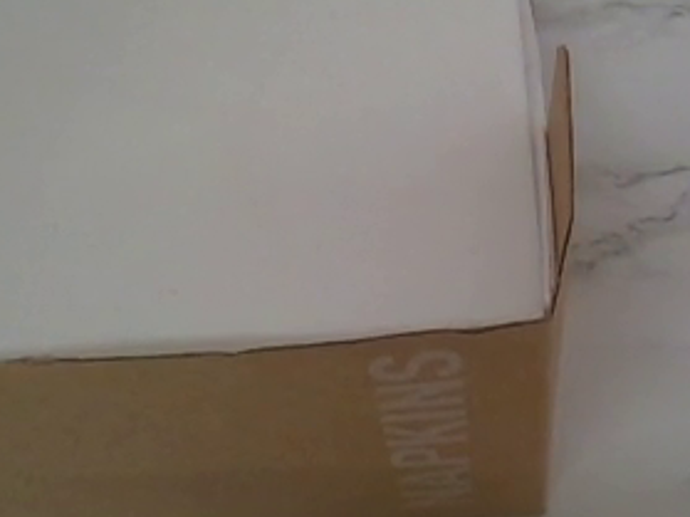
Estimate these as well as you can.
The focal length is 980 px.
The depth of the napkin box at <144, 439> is 6 inches.
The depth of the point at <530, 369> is 5 inches.
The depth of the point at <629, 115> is 9 inches.
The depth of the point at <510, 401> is 5 inches.
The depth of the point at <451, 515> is 7 inches.
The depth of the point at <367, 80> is 7 inches.
